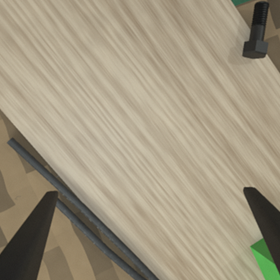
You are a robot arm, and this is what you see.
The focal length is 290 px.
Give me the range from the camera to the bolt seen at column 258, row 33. 23.5 centimetres
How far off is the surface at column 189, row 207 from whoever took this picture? 24.7 centimetres
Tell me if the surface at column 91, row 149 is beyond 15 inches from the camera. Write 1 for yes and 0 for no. 0
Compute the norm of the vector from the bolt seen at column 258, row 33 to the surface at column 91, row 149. 16.6 centimetres
